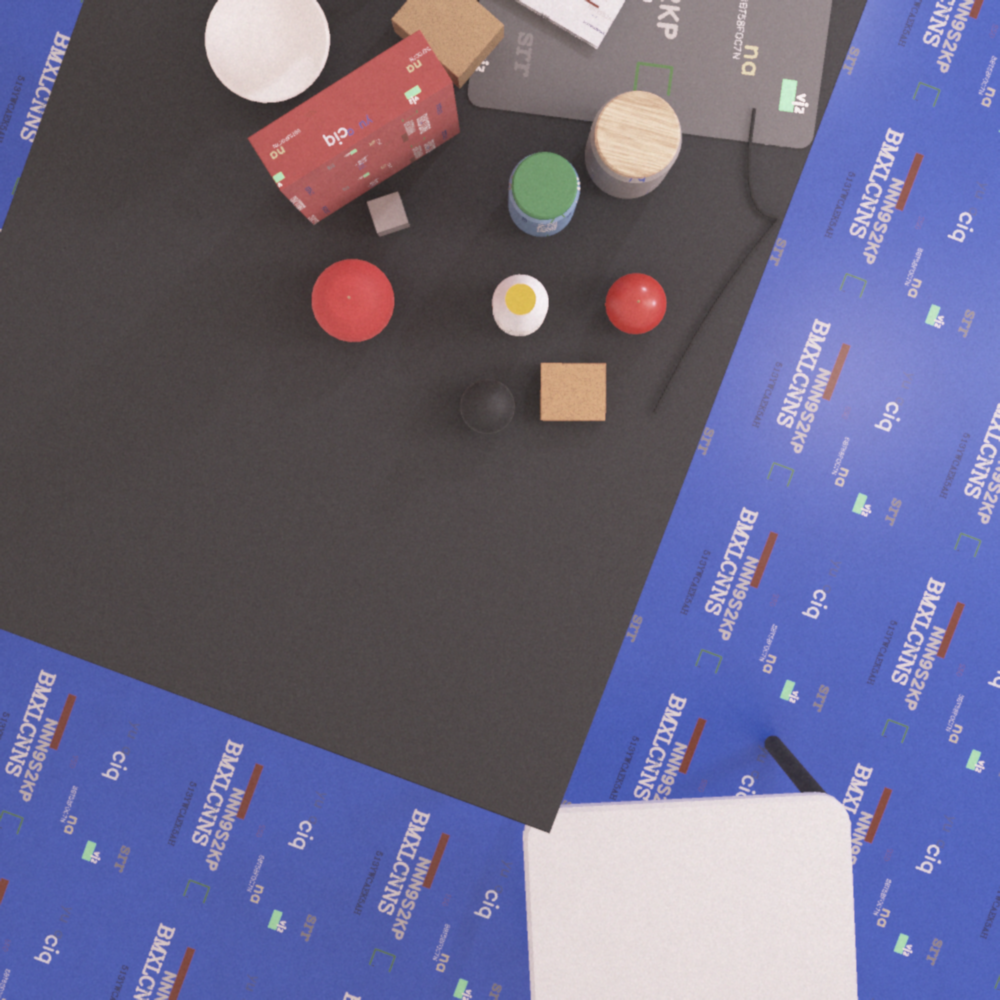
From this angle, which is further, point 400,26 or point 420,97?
point 400,26

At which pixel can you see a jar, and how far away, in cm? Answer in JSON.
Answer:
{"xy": [543, 194], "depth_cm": 160.7}

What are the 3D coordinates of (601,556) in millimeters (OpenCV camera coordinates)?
(107, 60, 1764)

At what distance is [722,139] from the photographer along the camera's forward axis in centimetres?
174.3

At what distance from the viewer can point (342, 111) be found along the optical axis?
148.3cm

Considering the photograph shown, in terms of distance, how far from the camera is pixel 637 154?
1603mm

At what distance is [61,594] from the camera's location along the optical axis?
5.798 feet

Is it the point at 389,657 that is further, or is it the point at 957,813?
the point at 957,813

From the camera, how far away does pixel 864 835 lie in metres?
2.705

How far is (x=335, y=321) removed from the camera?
5.523 ft

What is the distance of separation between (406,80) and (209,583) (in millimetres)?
586

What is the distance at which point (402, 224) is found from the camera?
1.714 m

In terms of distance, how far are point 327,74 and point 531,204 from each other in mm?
295

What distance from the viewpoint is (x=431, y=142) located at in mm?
1701

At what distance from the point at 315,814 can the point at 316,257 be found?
1228mm

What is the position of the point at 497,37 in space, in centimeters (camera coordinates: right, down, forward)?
(-0.3, -47.1, 170.3)

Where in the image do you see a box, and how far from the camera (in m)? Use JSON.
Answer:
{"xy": [572, 391], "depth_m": 1.731}

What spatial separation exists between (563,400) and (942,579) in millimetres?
1174
